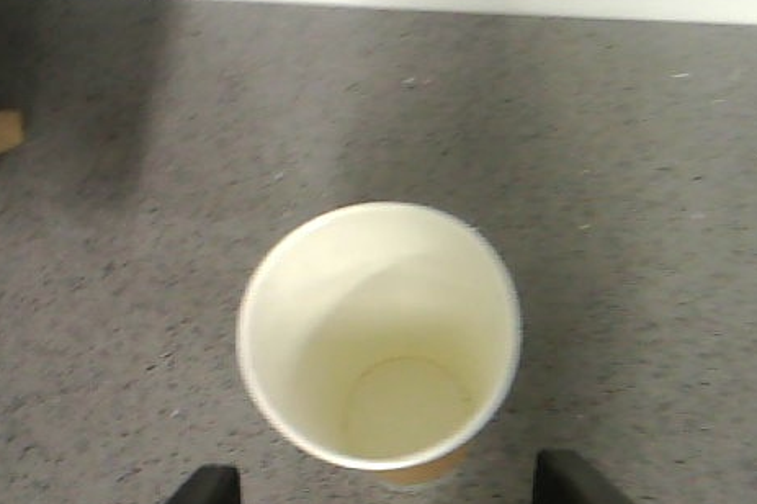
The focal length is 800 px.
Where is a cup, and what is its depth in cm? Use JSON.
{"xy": [380, 316], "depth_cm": 32.5}
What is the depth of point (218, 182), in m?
0.438
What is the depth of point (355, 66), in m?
0.461
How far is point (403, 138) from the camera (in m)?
0.438
